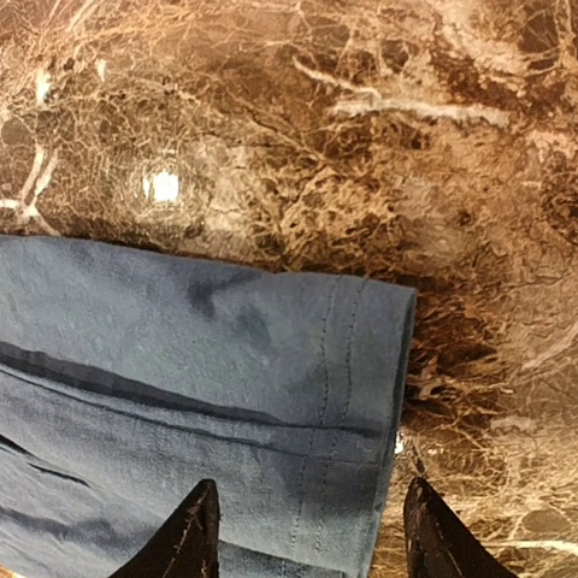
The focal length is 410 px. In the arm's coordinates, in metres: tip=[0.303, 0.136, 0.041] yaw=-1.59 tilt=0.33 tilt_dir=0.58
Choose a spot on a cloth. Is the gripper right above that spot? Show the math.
Cloth: at (111, 376)
Going straight down, the gripper lands at: (323, 465)
Offset right in the image ~ -0.073 m
Offset up in the image ~ 0.017 m
Image right, in the arm's axes = (cos(yaw), sin(yaw)) = (cos(-1.59), sin(-1.59)) = (-0.019, -1.000)
Image up, in the arm's axes = (-sin(yaw), cos(yaw)) = (1.000, -0.019)
Move = offset right * image right + offset up * image up = -0.073 * (-0.019, -1.000) + 0.017 * (1.000, -0.019) = (0.018, 0.073) m
Target = tip + move = (0.303, 0.136) + (0.018, 0.073) = (0.321, 0.209) m
Length of the move = sqrt(0.018**2 + 0.073**2) = 0.075 m
Lined up (within 0.02 m)? 0.075 >= 0.02, so no
